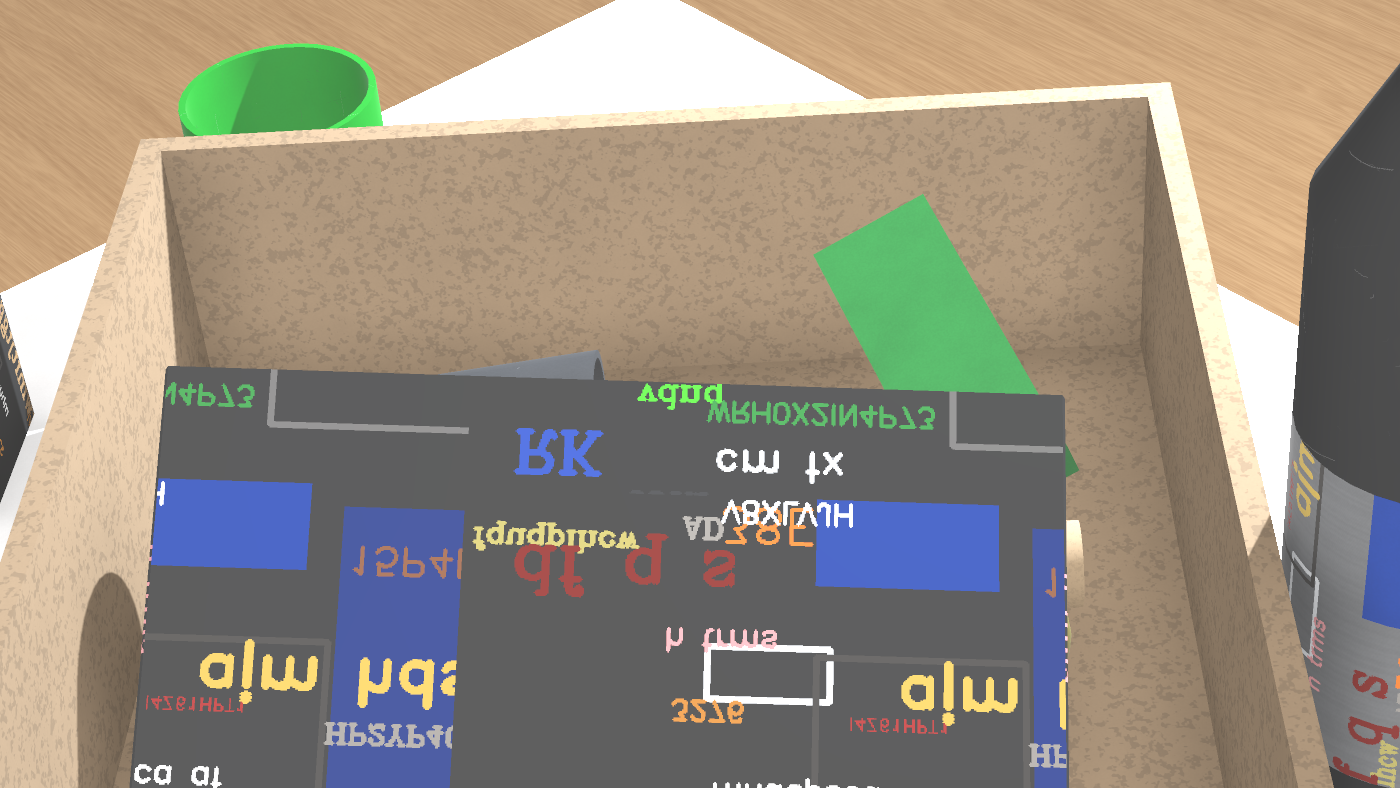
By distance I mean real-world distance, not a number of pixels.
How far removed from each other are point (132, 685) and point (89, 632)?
0.056m

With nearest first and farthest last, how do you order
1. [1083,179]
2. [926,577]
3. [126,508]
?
[926,577], [126,508], [1083,179]

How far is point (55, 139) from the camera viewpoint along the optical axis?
9.271ft

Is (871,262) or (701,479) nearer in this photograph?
(701,479)

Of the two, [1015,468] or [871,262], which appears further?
[871,262]

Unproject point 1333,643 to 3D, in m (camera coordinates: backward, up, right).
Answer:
(-0.834, -0.076, 0.194)

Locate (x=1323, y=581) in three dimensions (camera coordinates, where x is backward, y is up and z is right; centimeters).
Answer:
(-82.4, -5.7, 18.9)

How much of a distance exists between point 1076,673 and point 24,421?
0.447m

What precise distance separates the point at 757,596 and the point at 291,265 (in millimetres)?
385

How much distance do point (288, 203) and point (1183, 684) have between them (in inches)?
15.51

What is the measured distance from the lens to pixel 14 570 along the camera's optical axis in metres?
0.863

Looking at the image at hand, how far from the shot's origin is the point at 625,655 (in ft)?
2.496

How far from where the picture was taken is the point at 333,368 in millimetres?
1121

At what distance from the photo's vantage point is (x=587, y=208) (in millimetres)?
1071

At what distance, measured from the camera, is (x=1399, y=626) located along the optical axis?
0.813 meters

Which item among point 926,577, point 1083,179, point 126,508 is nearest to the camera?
point 926,577

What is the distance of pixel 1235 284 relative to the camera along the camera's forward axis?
2.471 metres

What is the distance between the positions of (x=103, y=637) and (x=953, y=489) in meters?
0.331

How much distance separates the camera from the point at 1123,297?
109.3 cm

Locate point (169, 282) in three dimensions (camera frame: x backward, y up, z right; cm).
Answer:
(-106.1, 4.3, -20.7)

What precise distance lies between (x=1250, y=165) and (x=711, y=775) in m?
1.970

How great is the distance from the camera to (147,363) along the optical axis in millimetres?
1022
